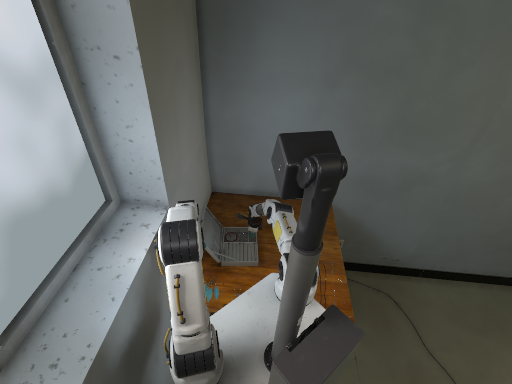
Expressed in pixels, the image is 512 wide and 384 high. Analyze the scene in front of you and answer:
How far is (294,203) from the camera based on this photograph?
1836 millimetres

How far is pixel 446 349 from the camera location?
1.84m

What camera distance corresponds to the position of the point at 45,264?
814mm

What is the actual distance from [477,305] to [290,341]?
7.231ft

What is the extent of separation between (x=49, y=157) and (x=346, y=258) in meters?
2.02

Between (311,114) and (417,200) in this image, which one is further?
(417,200)

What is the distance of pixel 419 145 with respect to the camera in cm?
158.7

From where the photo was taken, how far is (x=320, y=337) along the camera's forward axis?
1.906 feet

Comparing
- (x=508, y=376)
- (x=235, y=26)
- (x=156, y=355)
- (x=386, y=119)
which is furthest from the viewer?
(x=508, y=376)

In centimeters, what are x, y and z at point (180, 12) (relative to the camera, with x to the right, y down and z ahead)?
(-28.9, -68.6, 108.1)

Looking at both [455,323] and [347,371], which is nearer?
[347,371]

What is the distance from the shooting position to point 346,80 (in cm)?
140.5

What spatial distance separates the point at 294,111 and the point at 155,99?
2.681ft

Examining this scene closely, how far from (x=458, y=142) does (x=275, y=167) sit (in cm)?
156.6

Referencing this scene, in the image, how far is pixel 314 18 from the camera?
125.6cm

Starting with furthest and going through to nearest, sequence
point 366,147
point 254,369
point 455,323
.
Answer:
point 455,323 → point 366,147 → point 254,369

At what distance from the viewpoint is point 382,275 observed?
7.463 ft

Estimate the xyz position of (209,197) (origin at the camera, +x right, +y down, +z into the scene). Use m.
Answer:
(-0.306, 0.036, 1.864)

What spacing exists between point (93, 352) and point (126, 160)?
0.60m

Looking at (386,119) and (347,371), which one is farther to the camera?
(347,371)

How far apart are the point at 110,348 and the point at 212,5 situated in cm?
136.2

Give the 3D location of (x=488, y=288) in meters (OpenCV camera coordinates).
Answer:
(1.828, 0.759, 2.223)

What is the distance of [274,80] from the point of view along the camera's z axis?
143.4cm
